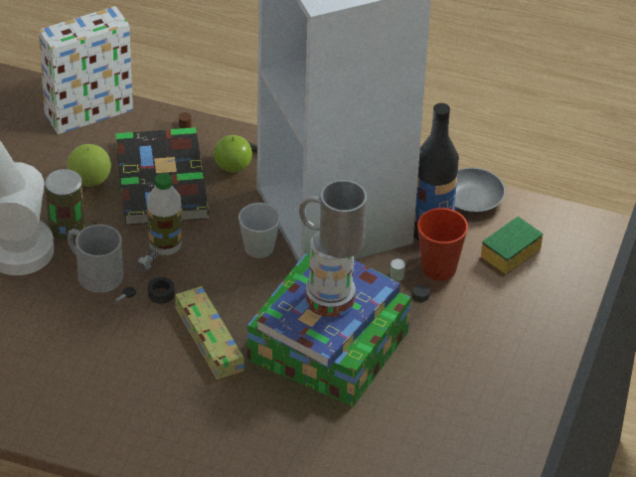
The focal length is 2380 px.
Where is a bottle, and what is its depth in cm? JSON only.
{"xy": [436, 168], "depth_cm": 423.3}
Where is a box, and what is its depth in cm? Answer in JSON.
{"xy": [209, 333], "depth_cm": 414.3}
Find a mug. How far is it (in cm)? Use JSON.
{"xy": [339, 218], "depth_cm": 390.5}
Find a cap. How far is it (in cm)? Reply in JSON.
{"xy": [397, 269], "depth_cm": 427.7}
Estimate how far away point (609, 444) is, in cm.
462.0
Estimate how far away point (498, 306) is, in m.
4.258
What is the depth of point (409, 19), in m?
3.976
